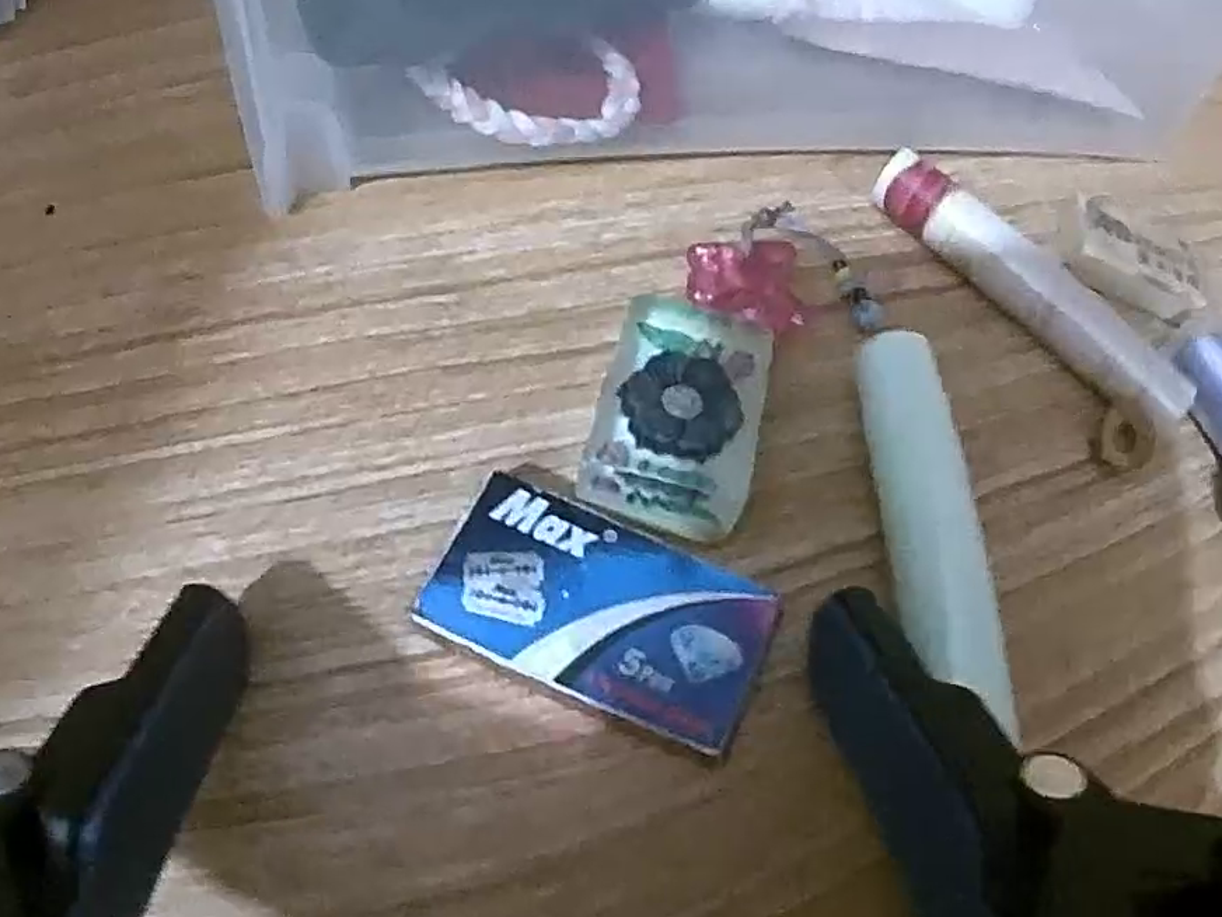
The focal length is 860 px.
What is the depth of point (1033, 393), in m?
0.152
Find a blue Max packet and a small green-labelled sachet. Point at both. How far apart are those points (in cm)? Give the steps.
Blue Max packet: at (599, 626), depth ≈ 11.6 cm
Small green-labelled sachet: at (677, 422), depth ≈ 13.1 cm
Gap across the image ≈ 3.1 cm
Depth gap = 13.1 - 11.6 = 1.5 cm
Total distance = sqrt(gap across the image^2 + depth gap^2) = sqrt(3.1^2 + 1.5^2) = 3.4 cm
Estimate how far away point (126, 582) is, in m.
0.124
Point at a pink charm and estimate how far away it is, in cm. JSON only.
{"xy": [742, 279], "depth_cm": 15.9}
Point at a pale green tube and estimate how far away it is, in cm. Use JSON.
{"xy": [932, 533], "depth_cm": 11.8}
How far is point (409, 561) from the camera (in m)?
0.129
